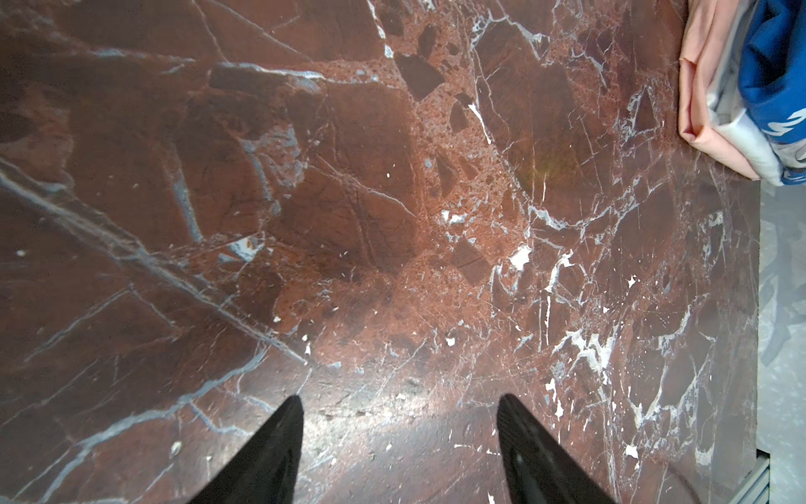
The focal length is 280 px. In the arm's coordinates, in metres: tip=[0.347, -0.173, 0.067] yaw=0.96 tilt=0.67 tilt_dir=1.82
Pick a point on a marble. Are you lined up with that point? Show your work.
Marble: pixel (390, 208)
Spot straight below the gripper: (346, 359)
Gap right in the picture ≈ 0.024 m
Gap up in the picture ≈ 0.074 m
Picture right, in the arm's axes = (cos(yaw), sin(yaw)) = (cos(0.96), sin(0.96)) = (0.574, 0.819)
Picture up, in the arm's axes = (-sin(yaw), cos(yaw)) = (-0.819, 0.574)
Move = gap right × picture right + gap up × picture up = 0.024 × (0.574, 0.819) + 0.074 × (-0.819, 0.574) = (-0.047, 0.062) m
Goal = tip + move = (0.347, -0.173) + (-0.047, 0.062) = (0.300, -0.111) m
Length of the move = √((-0.047)² + 0.062²) = 0.078 m
Lined up (within 0.02 m)? 0.078 ≥ 0.02, so no
